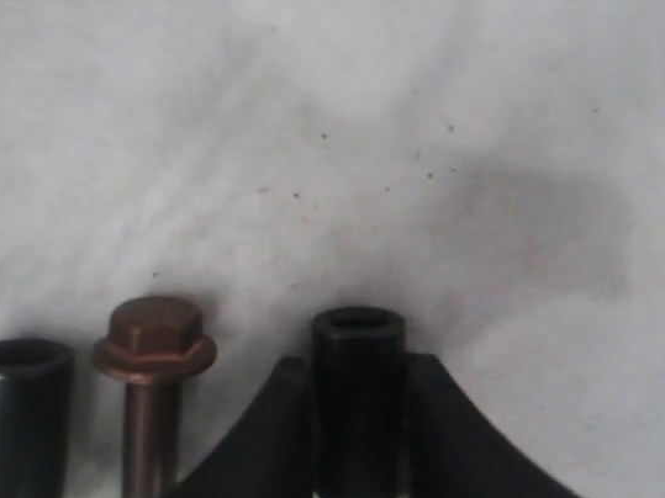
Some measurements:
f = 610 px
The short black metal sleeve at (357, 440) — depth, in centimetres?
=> 11.0 centimetres
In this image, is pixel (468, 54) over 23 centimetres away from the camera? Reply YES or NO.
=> NO
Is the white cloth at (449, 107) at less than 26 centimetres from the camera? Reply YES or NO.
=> YES
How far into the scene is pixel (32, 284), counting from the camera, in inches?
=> 4.8 inches
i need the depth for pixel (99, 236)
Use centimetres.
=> 12.3 centimetres
